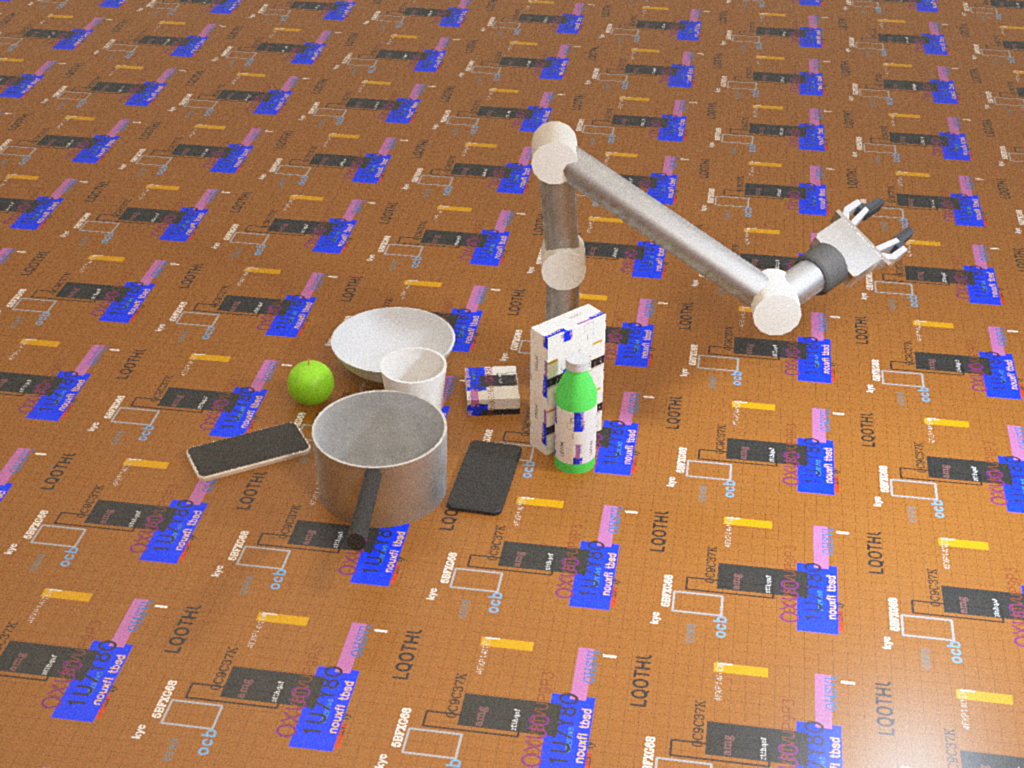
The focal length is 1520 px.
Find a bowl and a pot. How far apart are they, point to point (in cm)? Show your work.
Bowl: at (386, 336), depth ≈ 224.9 cm
Pot: at (380, 442), depth ≈ 202.4 cm
Difference across the image ≈ 14.9 cm
Depth difference = 224.9 − 202.4 = 22.5 cm
Straight-line distance = √(difference across the image² + depth difference²) = √(14.9² + 22.5²) = 27.0 cm
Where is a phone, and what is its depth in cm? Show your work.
Location: (484, 478)
Edges: (459, 469), (510, 486)
Size in pixels = √((510 − 459)² + (486 − 469)²) = 54 px
Real size ≈ 7.4 cm
Depth = focal length × real size / size in pixels = 1520 × 7.4 / 54 = 208.3 cm
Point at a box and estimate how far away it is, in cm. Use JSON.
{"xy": [552, 367], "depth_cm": 195.2}
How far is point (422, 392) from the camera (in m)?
1.990
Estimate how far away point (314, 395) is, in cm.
209.2
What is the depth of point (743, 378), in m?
2.180
